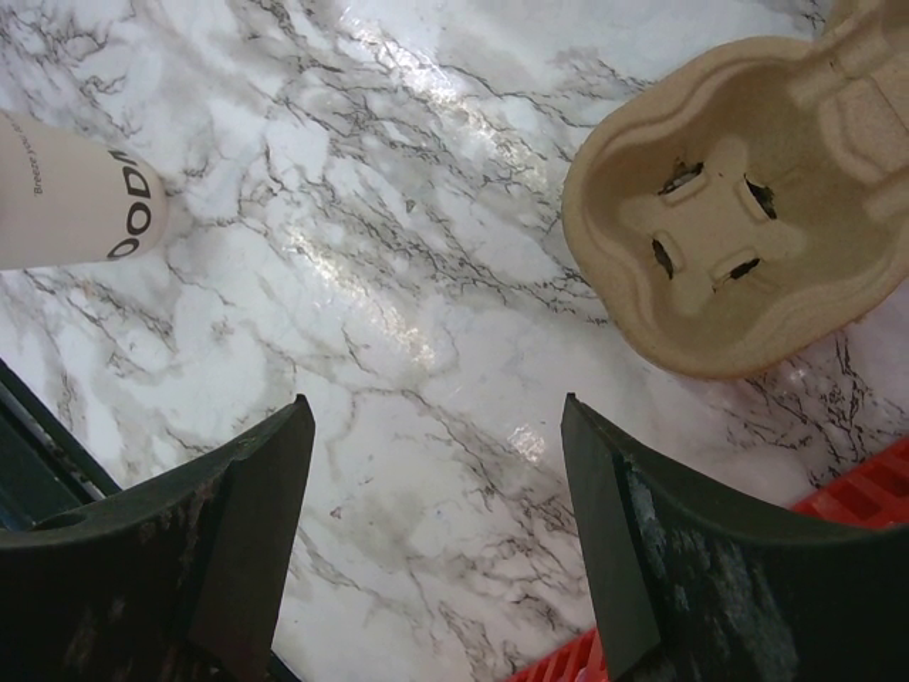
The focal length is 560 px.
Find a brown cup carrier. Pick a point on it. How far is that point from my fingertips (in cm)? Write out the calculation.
Where the fingertips would meet: pixel (435, 417), depth ~ 14.9 cm
Brown cup carrier: pixel (736, 205), depth ~ 22.6 cm
Forward = object depth - fingertip depth = 22.6 - 14.9 = 7.7 cm
Right of the fingertips ~ 12.0 cm
Down from the fingertips ~ -7.6 cm
Straight-line distance = sqrt(forward**2 + right**2 + down**2) = sqrt(7.7**2 + 12.0**2 + (-7.6)**2) = 16.2 cm
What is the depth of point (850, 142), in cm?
18.2
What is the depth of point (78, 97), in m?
0.346
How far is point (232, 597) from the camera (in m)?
0.096
